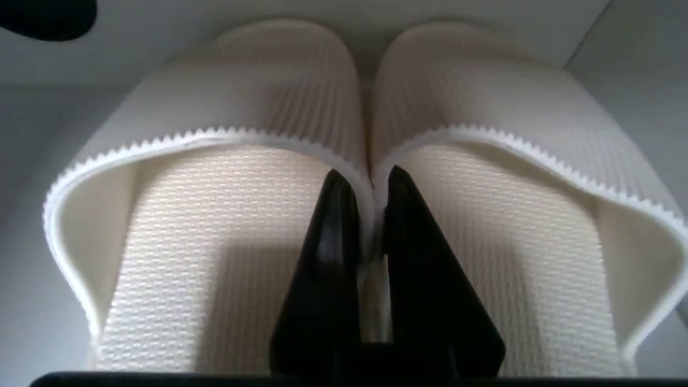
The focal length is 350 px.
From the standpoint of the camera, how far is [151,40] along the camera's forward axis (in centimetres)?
17.8

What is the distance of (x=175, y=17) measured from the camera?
0.170 metres

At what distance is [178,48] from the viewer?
0.182 m

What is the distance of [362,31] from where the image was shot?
0.179 m

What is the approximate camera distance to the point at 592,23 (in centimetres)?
17.8

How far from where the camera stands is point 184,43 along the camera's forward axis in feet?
0.590

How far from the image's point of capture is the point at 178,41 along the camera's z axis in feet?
0.587

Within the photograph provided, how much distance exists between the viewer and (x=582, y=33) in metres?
0.182

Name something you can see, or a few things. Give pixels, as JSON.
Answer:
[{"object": "slippers", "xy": [216, 269]}]
